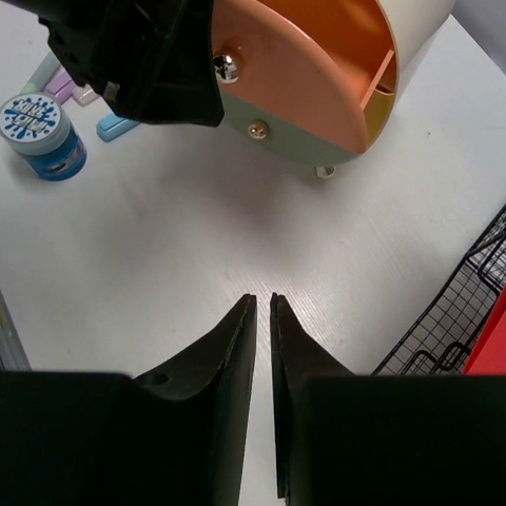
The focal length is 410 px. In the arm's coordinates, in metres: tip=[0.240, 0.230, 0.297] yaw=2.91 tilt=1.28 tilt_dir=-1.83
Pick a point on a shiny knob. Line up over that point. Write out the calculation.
Shiny knob: at (228, 71)
Going straight down, the gripper lands at: (243, 384)
Gap right in the picture: about -0.024 m
Gap up in the picture: about 0.180 m
Picture right, in the arm's axes = (cos(yaw), sin(yaw)) = (cos(2.91), sin(2.91)) = (-0.973, 0.230)
Picture up, in the arm's axes = (-sin(yaw), cos(yaw)) = (-0.230, -0.973)
Move = gap right * picture right + gap up * picture up = -0.024 * (-0.973, 0.230) + 0.180 * (-0.230, -0.973) = (-0.018, -0.181) m
New position = tip + move = (0.240, 0.230) + (-0.018, -0.181) = (0.222, 0.049) m
Length of the move = sqrt((-0.018)^2 + (-0.181)^2) = 0.182 m
Lined up already (within 0.02 m)? 0.182 >= 0.02, so no
